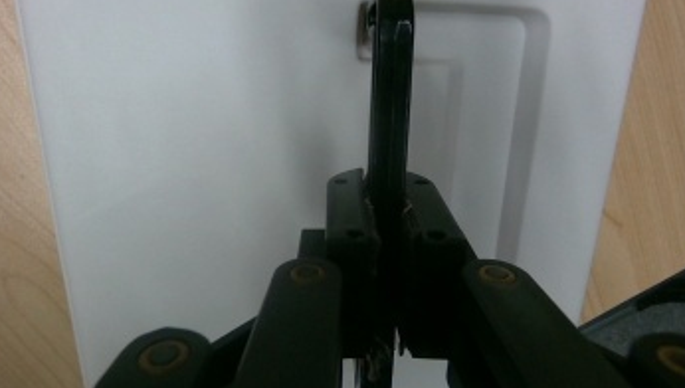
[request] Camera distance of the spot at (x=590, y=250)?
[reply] Roughly 7.9 inches.
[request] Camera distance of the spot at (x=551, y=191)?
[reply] Roughly 7.3 inches.
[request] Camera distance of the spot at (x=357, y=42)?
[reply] Roughly 5.8 inches.
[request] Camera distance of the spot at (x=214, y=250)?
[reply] Roughly 6.3 inches.
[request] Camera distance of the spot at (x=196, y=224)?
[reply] Roughly 6.1 inches.
